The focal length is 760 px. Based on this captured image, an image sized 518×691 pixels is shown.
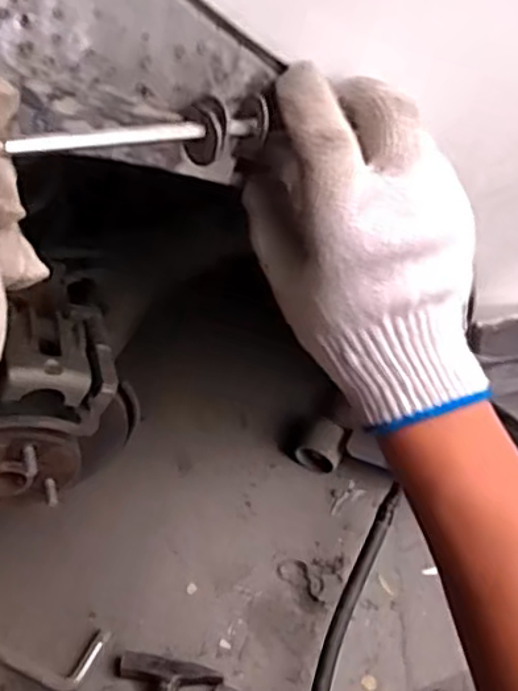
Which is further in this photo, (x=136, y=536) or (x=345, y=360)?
(x=136, y=536)

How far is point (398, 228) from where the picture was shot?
324 millimetres

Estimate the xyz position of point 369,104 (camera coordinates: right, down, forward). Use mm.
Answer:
(46, -100, 329)

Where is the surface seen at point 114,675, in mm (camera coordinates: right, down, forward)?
(-174, 398, 882)

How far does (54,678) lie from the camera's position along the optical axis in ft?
2.893

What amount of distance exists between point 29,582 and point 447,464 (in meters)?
0.738

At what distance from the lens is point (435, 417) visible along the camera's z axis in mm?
348

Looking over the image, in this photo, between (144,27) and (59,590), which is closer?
(144,27)

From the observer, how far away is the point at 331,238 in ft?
1.061

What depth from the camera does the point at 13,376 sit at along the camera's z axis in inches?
24.47

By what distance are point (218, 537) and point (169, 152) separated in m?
0.724

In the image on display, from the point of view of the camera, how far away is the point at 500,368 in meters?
0.698

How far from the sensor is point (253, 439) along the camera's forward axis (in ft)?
3.539

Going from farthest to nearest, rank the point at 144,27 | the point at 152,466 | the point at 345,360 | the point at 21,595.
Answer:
the point at 152,466
the point at 21,595
the point at 345,360
the point at 144,27

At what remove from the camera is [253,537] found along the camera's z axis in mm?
999

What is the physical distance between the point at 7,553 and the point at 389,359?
0.748m

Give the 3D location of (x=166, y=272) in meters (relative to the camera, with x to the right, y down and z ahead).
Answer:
(-0.108, -0.085, 0.887)

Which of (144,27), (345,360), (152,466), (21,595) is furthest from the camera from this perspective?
(152,466)

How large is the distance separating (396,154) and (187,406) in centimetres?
82.2

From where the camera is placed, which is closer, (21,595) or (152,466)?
(21,595)

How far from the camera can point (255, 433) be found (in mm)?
1079

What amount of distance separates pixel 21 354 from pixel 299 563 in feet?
1.679

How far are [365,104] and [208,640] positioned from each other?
2.508ft
